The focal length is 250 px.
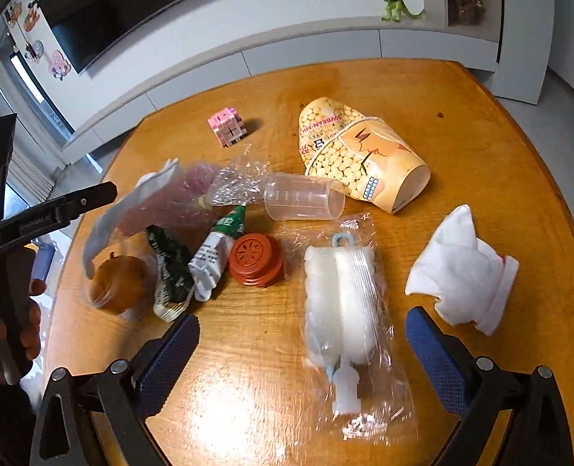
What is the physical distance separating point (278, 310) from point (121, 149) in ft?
1.748

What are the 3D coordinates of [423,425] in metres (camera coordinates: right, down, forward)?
(0.086, 0.124, 0.108)

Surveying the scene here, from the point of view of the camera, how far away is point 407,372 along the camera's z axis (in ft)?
0.432

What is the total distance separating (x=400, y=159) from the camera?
0.528ft

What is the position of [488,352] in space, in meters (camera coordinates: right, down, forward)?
(0.138, 0.082, 0.117)

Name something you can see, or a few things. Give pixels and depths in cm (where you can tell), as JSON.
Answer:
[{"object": "green-and-white squeezed tube", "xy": [215, 251], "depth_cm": 18.2}, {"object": "crumpled white cloth", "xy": [465, 276], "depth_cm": 12.7}, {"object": "clear wrapper", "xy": [346, 313]}, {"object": "dark green crumpled wrapper", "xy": [170, 268], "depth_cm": 19.2}, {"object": "pink puzzle cube", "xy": [227, 126], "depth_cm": 28.8}, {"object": "round wooden table", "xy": [485, 136], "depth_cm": 21.1}]

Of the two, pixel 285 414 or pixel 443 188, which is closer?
pixel 285 414

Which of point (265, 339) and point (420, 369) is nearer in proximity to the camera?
point (420, 369)

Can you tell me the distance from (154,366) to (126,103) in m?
1.671

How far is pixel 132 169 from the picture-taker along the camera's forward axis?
380 mm

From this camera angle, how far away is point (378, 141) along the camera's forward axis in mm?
180

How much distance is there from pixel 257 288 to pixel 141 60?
176.5cm

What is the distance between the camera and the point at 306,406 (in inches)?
5.47

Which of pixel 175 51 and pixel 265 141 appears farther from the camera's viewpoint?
pixel 175 51

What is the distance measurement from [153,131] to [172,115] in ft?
0.175

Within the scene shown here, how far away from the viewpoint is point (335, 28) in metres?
0.810

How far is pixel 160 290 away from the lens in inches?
7.73

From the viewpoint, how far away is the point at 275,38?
889 millimetres
